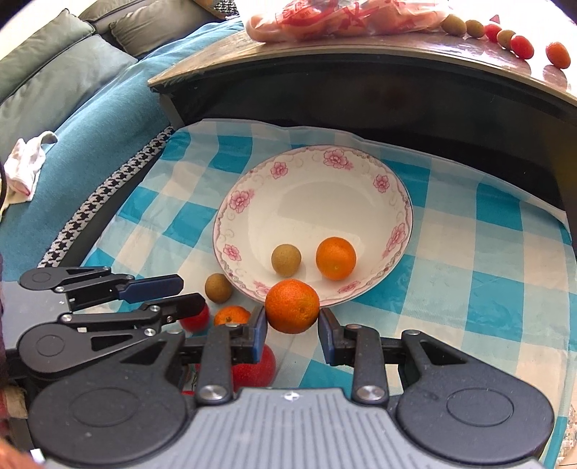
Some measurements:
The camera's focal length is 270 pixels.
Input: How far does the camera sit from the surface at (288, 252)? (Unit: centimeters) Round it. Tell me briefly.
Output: The surface at (288, 252) sits about 23 centimeters away.
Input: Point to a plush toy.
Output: I don't see the plush toy anywhere in the frame.
